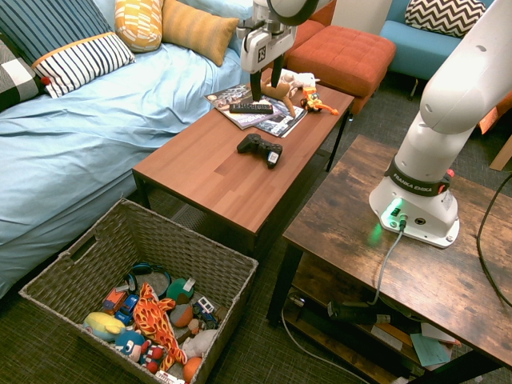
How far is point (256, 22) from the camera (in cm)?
68.3
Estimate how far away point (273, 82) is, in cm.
86.0
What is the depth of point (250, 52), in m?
0.67
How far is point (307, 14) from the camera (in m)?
0.55
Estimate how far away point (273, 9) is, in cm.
55.7
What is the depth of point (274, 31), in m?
0.68
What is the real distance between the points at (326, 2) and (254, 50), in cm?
16.7
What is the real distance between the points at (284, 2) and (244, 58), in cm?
17.2
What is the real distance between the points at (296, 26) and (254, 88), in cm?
23.2
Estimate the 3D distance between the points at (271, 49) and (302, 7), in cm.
19.9
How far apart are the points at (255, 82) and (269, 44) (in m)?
0.09
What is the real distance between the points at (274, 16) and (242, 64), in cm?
14.7
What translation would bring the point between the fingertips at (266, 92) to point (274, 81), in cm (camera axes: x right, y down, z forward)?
2.4, -3.4, 1.1
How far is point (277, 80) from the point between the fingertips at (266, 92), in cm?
4.6
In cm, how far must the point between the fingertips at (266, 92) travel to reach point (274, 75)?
5.1
